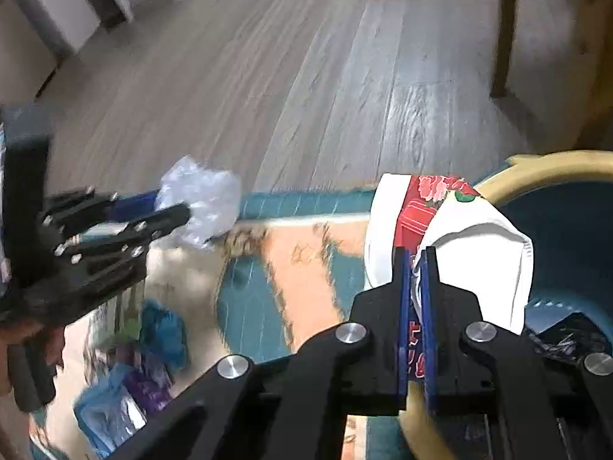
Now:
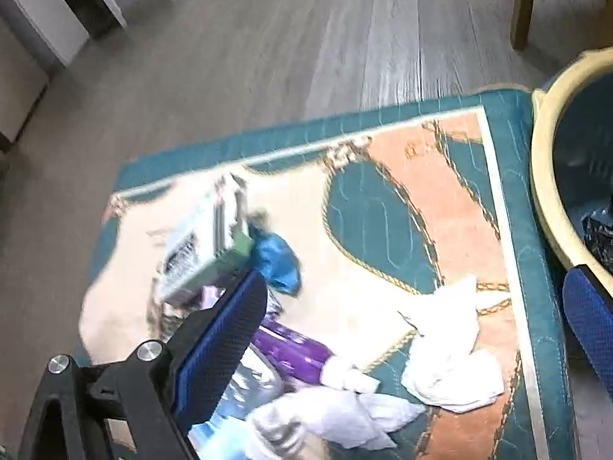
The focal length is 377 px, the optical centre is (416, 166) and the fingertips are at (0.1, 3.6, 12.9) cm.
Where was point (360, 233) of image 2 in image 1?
[239, 332]
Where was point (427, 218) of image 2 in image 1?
[297, 333]
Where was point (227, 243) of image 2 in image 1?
[121, 325]
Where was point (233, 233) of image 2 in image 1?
[125, 318]
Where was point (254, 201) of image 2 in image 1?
[165, 271]
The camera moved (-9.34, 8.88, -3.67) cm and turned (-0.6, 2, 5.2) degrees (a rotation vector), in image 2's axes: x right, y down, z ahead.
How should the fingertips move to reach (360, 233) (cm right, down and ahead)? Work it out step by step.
In image 1: (239, 332)
Lens distortion: too large to triangulate
Depth: about 28.8 cm
Right of the camera = (x - centre x) * depth / focal length = (360 - 416) * 28.8 / 377 = -4.3 cm
Down from the camera = (y - centre y) * depth / focal length = (233 - 166) * 28.8 / 377 = 5.1 cm
Offset = (right, down, depth) - fingertips = (-4.3, 5.1, 28.8) - (0.1, 3.6, 12.9) = (-4.4, 1.5, 15.9) cm
Is that point where the fingertips would close? no
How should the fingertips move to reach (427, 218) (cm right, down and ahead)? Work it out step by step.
In image 1: (297, 333)
Lens distortion: too large to triangulate
Depth: about 28.2 cm
Right of the camera = (x - centre x) * depth / focal length = (427 - 416) * 28.2 / 377 = 0.8 cm
Down from the camera = (y - centre y) * depth / focal length = (218 - 166) * 28.2 / 377 = 3.9 cm
Offset = (right, down, depth) - fingertips = (0.8, 3.9, 28.2) - (0.1, 3.6, 12.9) = (0.7, 0.3, 15.3) cm
Is that point where the fingertips would close? no
